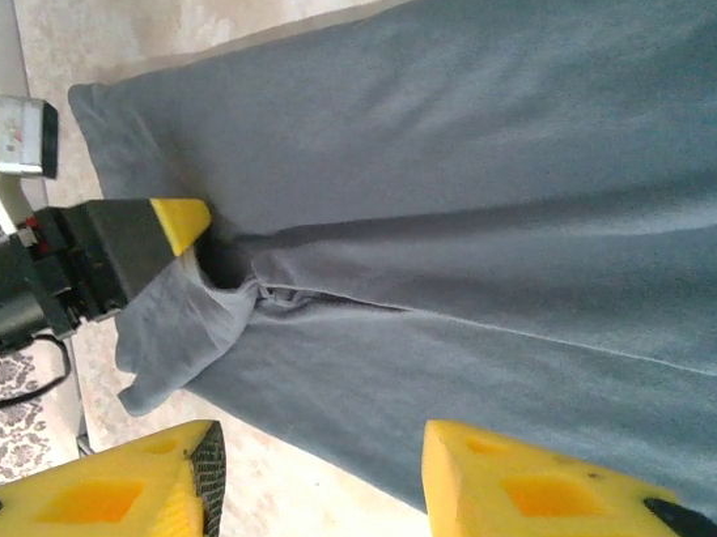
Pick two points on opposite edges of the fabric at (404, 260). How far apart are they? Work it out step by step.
Real size ≈ 23.4 cm
Opposite edges: (404, 5), (404, 498)
Size in pixels = 498 − 5 = 493 px
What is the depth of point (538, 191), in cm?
18.4
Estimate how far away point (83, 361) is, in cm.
61.9
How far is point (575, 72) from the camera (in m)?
0.168
